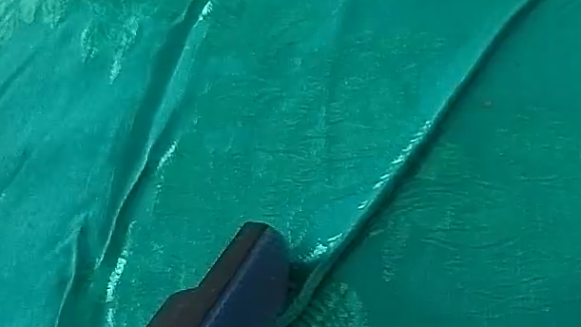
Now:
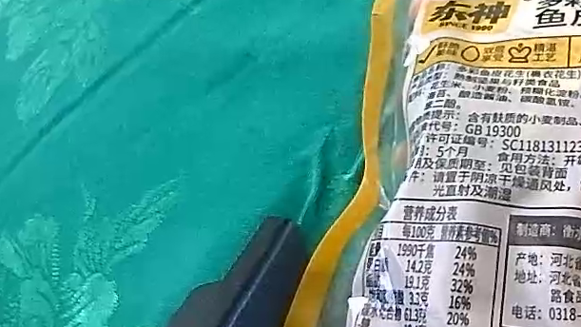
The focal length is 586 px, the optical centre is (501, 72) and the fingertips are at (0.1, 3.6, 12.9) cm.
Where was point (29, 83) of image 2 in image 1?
out of view
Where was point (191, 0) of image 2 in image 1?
out of view
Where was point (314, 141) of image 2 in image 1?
[72, 229]
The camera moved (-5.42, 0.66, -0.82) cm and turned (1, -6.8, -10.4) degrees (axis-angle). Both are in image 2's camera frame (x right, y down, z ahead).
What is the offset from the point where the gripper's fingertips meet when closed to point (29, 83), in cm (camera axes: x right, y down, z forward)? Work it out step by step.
Same point in image 1: out of view, so can't triangulate
Estimated depth: about 14.5 cm
Right of the camera: about -15.3 cm
Down from the camera: about 0.4 cm
From the fingertips = (right, down, depth) - fingertips = (-15.3, 0.4, 14.5) - (0.1, 3.6, 12.9) = (-15.4, -3.2, 1.6) cm
Is that point where the fingertips would close? no
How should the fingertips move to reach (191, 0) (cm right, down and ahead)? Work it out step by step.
Same point in image 1: out of view, so can't triangulate
Estimated depth: about 16.5 cm
Right of the camera: about -9.7 cm
Down from the camera: about -2.3 cm
From the fingertips = (right, down, depth) - fingertips = (-9.7, -2.3, 16.5) - (0.1, 3.6, 12.9) = (-9.8, -5.9, 3.6) cm
Is that point where the fingertips would close? no
